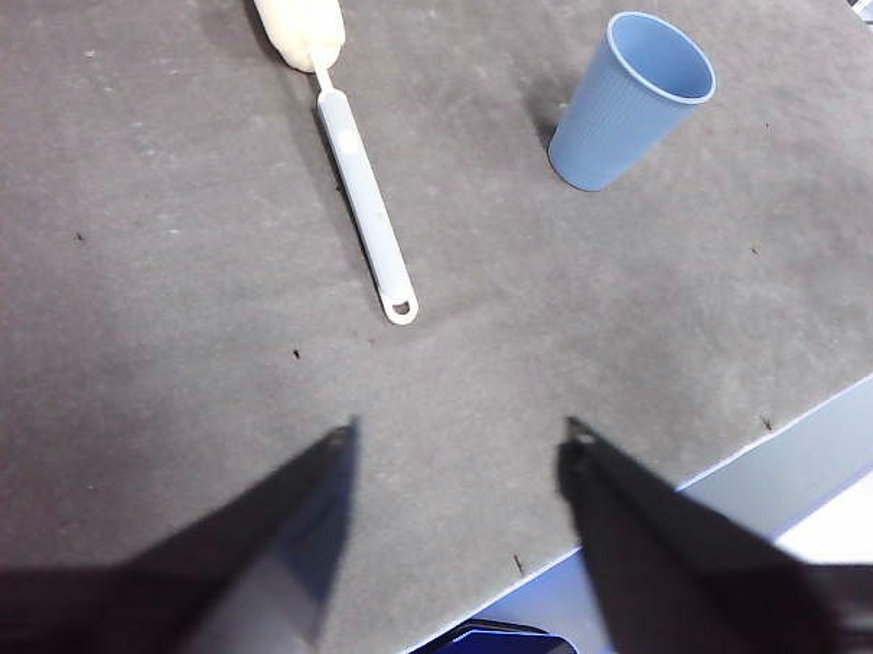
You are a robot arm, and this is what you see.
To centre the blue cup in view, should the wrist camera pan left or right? right
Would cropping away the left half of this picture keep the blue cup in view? yes
